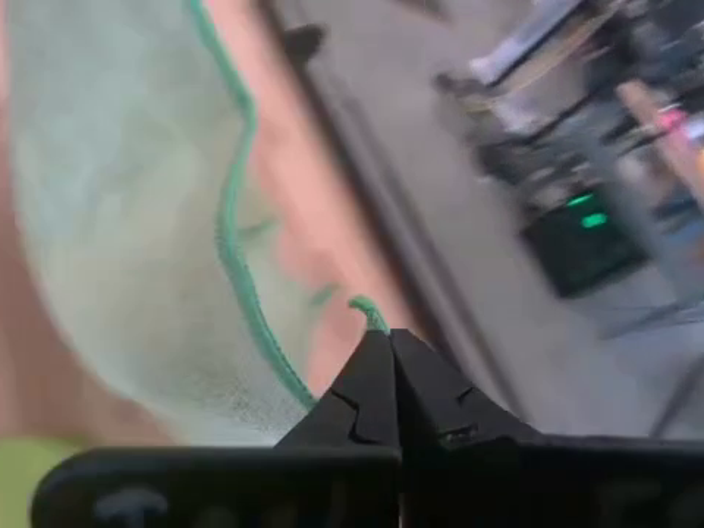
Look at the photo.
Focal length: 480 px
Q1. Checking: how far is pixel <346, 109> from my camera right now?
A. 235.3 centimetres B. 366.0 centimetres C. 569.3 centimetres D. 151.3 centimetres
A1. A. 235.3 centimetres

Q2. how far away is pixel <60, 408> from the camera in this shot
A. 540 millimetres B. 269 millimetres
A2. B. 269 millimetres

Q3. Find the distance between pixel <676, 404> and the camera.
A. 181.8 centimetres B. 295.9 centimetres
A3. B. 295.9 centimetres

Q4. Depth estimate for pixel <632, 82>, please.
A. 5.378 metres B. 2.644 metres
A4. B. 2.644 metres

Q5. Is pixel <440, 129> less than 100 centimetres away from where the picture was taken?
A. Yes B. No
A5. B. No

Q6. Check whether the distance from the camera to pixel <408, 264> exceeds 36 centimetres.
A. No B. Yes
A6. B. Yes

